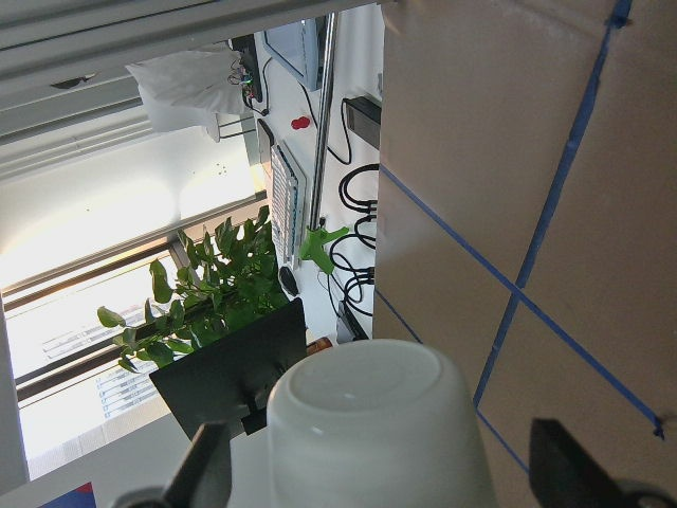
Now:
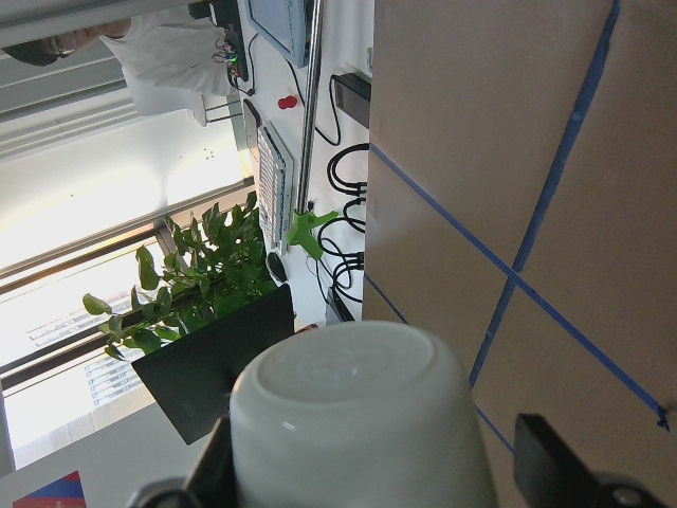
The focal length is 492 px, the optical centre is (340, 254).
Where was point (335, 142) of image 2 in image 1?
[347, 161]
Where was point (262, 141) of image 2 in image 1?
[276, 159]
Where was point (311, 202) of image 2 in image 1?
[323, 218]
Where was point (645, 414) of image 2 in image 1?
[643, 424]
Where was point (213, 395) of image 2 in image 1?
[227, 406]
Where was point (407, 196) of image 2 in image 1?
[416, 214]
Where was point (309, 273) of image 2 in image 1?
[320, 287]
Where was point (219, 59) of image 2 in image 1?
[234, 81]
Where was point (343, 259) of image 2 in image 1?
[354, 274]
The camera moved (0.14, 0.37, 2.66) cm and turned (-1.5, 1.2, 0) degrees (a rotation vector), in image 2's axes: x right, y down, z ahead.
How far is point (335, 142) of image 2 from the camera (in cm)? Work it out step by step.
In image 1: (347, 161)
Lens distortion: small
Without the rotation = (347, 161) rotated by (1.5, -1.2, 0) degrees = (337, 148)
Shift in y = 148 - 142 = 6 px, too small to triangulate
Estimated depth ≈ 83.1 cm
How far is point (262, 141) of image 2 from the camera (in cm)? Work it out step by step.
In image 1: (276, 159)
Lens distortion: small
Without the rotation = (276, 159) rotated by (1.5, -1.2, 0) degrees = (265, 145)
Shift in y = 145 - 141 = 4 px, too small to triangulate
Estimated depth ≈ 109.7 cm
